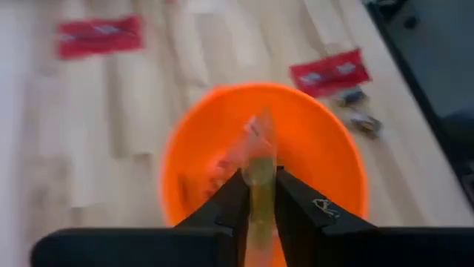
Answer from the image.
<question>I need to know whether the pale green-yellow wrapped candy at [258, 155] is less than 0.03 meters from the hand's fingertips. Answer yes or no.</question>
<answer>yes</answer>
